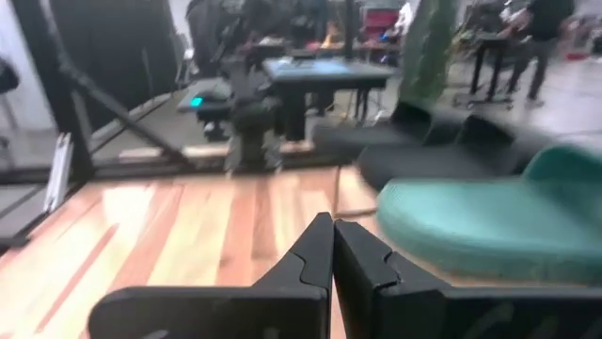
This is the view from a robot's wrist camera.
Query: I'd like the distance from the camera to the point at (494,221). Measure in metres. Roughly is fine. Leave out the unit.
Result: 0.19
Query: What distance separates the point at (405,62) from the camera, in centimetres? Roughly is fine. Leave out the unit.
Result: 49
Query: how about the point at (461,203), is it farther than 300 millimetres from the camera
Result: no
